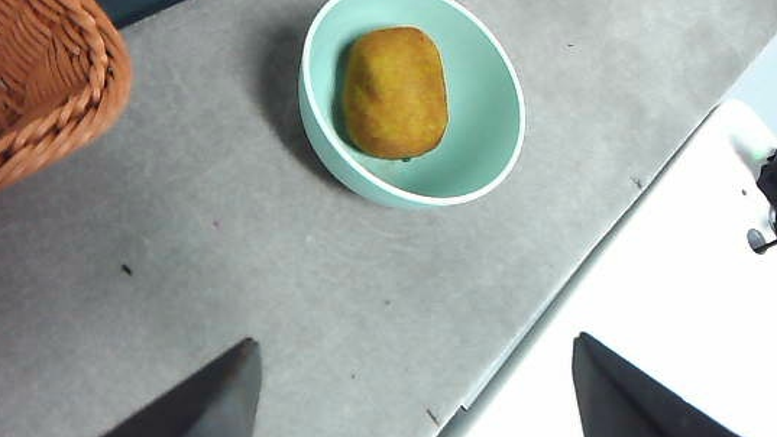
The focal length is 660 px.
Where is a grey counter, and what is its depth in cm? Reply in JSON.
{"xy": [236, 268], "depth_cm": 30.7}
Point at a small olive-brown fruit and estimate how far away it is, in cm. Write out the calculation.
Position in the image: (395, 91)
Endpoints: (395, 26), (395, 159)
Apparent span = 159 - 26 = 133 px
True span ~ 6.9 cm
Depth = focal length * true span / apparent span = 660 * 6.9 / 133 = 34.2 cm
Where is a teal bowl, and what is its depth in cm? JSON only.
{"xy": [502, 158], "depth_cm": 33.8}
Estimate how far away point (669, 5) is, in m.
0.53
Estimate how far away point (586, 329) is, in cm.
38.5
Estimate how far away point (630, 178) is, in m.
0.44
